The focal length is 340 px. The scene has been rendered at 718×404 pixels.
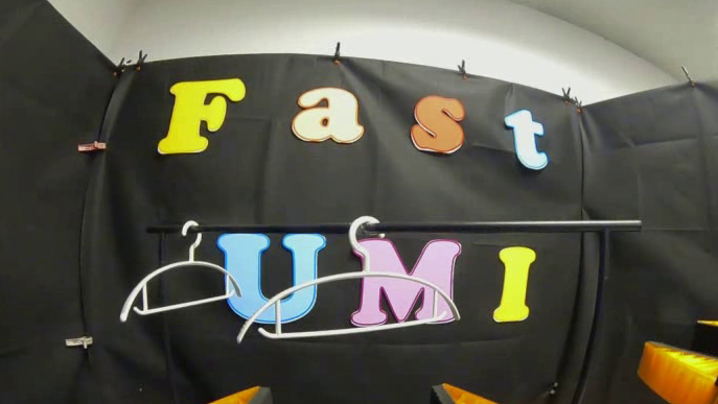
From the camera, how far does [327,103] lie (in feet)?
3.73

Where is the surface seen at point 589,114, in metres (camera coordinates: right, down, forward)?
(1.015, -0.473, 1.178)

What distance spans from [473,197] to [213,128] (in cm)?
93.2

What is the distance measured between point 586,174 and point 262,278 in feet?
4.40

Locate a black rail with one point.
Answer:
(395, 227)

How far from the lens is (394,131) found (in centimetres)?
113.4

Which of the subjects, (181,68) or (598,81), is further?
(598,81)

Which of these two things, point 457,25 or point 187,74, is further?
point 457,25

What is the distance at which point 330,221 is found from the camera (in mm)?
1054

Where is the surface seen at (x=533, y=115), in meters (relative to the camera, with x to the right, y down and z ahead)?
(0.709, -0.420, 1.197)

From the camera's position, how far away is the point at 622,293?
0.87m

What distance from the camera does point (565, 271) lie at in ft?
3.60

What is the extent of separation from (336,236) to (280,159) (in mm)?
341

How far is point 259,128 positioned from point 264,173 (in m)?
0.19

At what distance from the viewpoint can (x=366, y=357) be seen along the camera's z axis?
95.1 centimetres

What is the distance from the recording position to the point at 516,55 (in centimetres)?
146.4

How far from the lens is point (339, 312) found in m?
0.98
